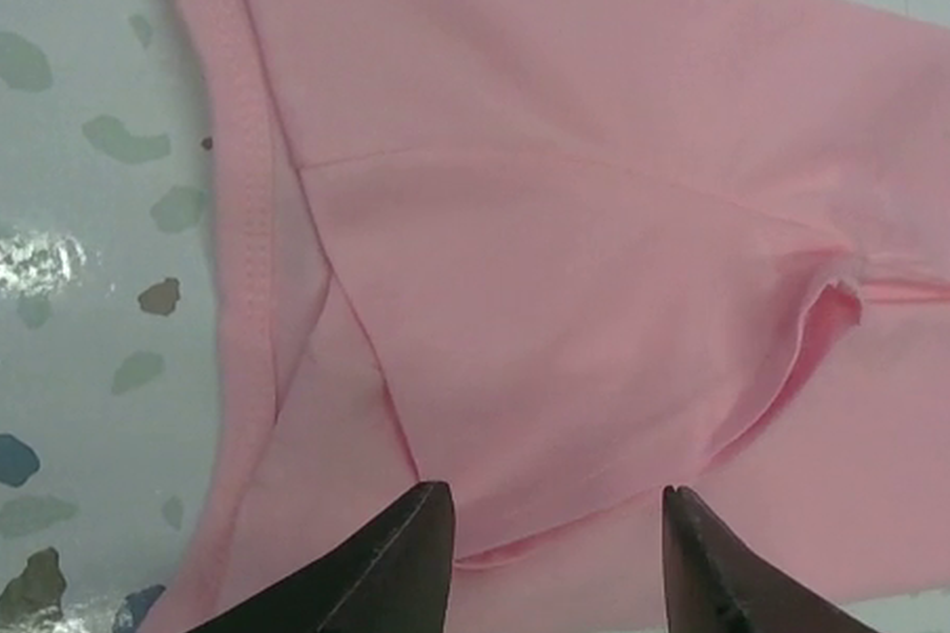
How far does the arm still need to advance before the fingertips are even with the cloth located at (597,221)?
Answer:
roughly 131 millimetres
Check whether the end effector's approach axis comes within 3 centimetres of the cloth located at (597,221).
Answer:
no
